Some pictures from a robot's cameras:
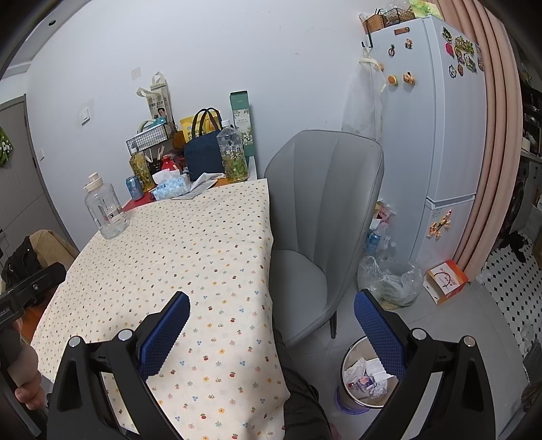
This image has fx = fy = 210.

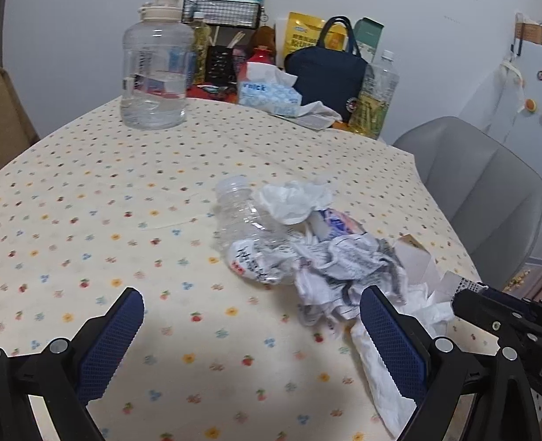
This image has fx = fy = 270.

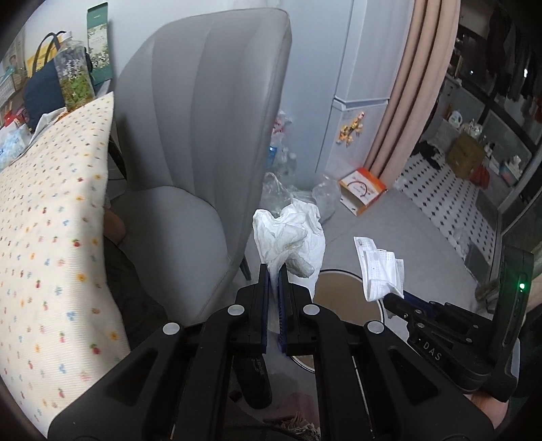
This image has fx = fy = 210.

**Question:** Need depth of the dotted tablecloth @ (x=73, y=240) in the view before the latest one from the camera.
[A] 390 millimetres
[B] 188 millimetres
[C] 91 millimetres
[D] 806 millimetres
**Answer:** B

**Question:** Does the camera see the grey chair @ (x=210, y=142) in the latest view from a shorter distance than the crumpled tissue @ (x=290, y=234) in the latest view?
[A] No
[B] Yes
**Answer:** A

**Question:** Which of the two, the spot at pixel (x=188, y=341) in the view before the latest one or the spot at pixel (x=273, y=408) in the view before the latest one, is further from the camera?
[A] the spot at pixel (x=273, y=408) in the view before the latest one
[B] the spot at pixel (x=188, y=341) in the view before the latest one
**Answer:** B

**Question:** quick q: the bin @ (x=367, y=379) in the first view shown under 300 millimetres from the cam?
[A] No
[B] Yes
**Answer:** A

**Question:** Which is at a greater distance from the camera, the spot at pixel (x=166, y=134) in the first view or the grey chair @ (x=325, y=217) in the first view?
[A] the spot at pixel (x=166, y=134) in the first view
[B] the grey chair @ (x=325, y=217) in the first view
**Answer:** A

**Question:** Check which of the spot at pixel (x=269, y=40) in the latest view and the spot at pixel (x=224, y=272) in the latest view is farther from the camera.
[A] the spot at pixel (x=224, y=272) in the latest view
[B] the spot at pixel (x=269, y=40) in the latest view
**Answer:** A

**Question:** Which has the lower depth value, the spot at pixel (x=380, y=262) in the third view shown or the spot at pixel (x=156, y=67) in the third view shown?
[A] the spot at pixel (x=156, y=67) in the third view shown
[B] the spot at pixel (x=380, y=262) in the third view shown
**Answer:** B

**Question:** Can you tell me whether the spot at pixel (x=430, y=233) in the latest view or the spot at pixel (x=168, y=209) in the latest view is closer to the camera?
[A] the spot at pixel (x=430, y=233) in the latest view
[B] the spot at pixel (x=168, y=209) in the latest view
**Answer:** B

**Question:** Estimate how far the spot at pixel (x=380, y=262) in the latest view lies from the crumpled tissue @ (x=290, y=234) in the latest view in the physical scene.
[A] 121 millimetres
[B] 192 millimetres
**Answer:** A

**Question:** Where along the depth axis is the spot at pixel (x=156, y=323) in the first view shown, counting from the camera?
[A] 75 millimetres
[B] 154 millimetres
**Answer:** A

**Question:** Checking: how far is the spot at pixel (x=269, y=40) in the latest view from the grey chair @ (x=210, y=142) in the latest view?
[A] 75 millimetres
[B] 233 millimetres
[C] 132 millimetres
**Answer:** B

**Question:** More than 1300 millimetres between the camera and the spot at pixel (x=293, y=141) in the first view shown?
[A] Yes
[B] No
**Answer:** B

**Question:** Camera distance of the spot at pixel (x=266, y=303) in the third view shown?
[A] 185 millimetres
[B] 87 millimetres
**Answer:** B

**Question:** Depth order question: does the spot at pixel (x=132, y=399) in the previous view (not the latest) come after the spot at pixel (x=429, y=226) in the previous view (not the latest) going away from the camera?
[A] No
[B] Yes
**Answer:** A

